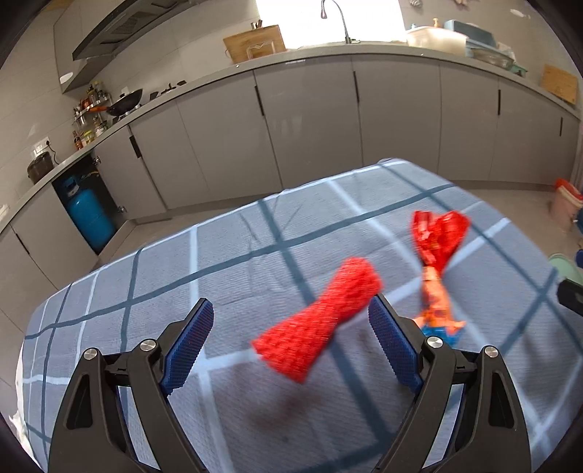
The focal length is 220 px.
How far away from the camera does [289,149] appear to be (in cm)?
102.4

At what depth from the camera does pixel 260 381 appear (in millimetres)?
139

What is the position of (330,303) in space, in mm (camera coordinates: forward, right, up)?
(148, 28, -45)

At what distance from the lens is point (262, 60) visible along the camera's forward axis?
0.73 metres

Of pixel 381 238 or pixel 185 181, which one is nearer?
pixel 381 238

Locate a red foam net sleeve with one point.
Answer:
(321, 316)

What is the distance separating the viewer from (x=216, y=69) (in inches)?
45.72

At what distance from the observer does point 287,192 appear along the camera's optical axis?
1.047ft

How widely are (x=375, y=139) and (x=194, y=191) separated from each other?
3.395 ft

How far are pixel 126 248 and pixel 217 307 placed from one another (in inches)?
61.64

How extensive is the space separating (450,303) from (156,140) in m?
1.38

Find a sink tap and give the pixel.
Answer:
[347, 37]

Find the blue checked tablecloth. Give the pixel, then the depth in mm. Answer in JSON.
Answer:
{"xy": [233, 262], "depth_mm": 235}

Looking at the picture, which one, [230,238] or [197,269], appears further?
[230,238]

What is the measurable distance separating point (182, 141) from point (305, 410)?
1250 mm

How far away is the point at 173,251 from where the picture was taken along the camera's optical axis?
274 mm

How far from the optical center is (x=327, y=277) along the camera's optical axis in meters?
0.20

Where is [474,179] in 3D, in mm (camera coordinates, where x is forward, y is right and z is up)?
(943, 1080, 346)

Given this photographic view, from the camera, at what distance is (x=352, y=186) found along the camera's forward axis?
1.007 feet

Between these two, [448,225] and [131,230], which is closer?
[448,225]

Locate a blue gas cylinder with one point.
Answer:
[89,215]
